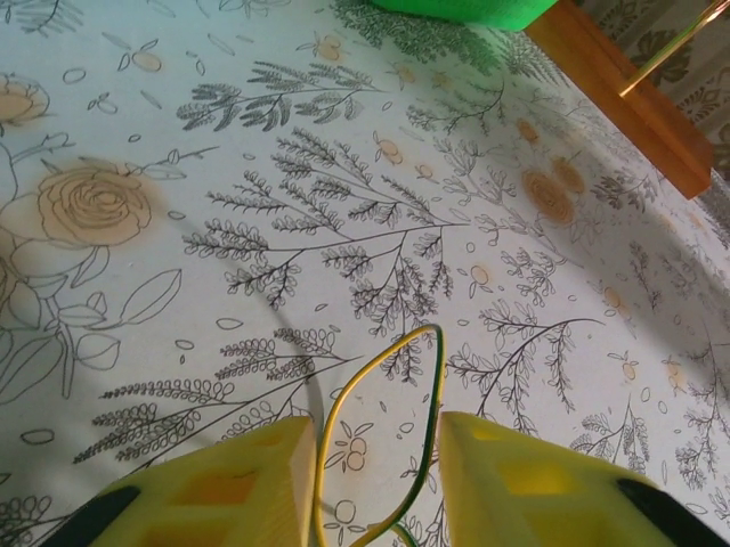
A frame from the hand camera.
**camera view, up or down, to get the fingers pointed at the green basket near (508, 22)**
Up

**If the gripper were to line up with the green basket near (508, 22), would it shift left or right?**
Right

